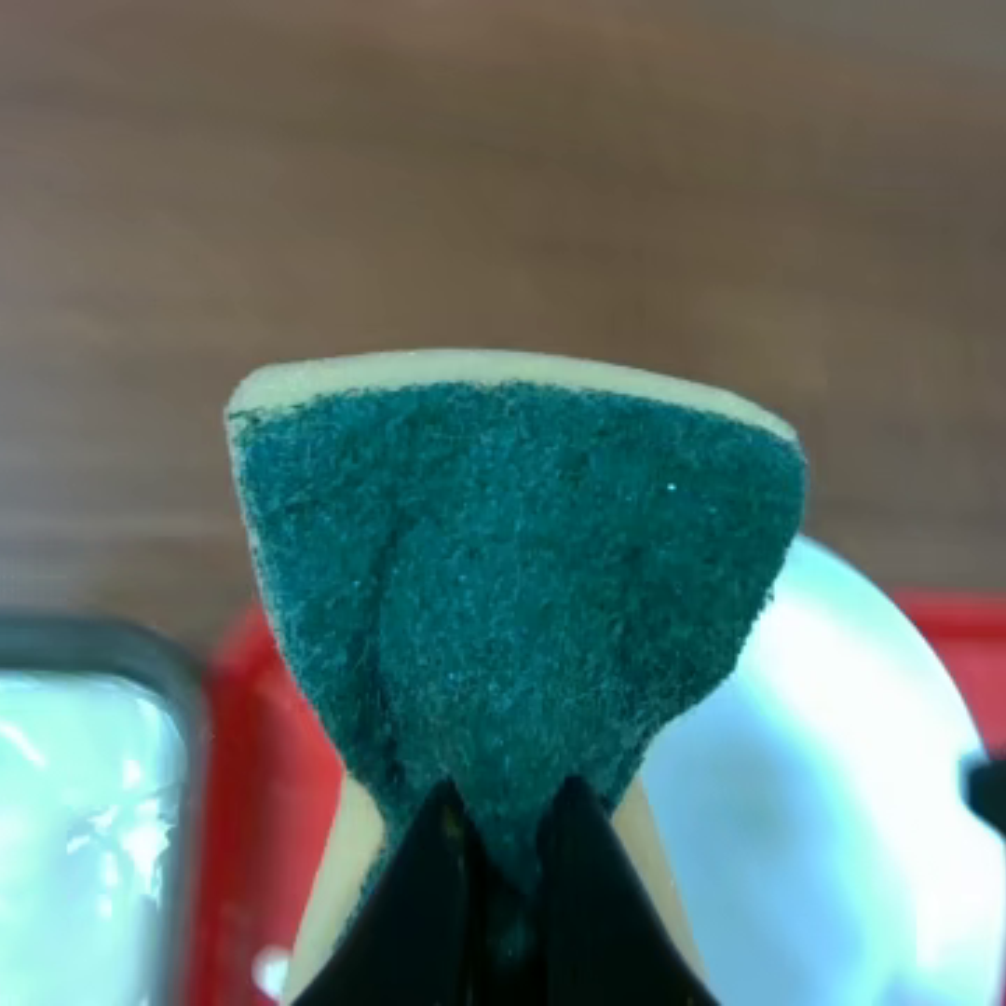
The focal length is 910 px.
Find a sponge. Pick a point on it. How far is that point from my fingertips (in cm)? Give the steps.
Where the fingertips would meet: pixel (506, 826), depth ≈ 9.5 cm
Sponge: pixel (523, 512), depth ≈ 8.5 cm
Ahead = object depth − fingertip depth = 8.5 − 9.5 = -1.0 cm
Right of the fingertips ≈ 0.2 cm
Down from the fingertips ≈ -3.3 cm
Total distance = √(ahead² + right² + down²) = √((-1.0)² + 0.2² + (-3.3)²) = 3.5 cm
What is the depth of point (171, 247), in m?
0.298
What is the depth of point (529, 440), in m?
0.084
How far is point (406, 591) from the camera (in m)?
0.086
